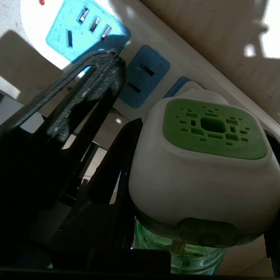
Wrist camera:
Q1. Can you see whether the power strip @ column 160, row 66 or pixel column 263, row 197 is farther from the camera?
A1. Probably the power strip @ column 160, row 66.

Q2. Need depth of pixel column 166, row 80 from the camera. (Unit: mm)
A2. Its depth is about 136 mm.

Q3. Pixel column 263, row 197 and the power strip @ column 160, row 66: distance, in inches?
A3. Approximately 3 in.

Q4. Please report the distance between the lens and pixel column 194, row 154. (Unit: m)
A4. Somewhere near 0.07 m.

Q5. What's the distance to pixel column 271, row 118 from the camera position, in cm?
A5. About 16 cm from the camera.

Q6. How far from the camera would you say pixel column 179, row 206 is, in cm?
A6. That's 7 cm.

